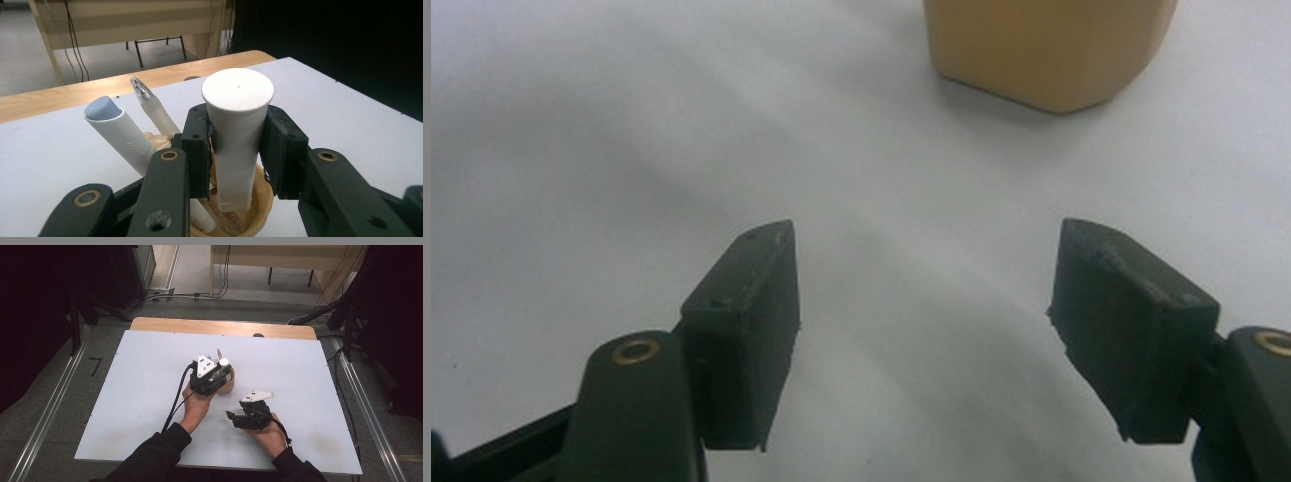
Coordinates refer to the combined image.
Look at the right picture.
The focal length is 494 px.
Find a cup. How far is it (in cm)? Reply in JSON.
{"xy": [1054, 46], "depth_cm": 12.4}
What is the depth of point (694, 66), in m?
0.172
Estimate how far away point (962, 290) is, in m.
0.128
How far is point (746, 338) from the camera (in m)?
0.071
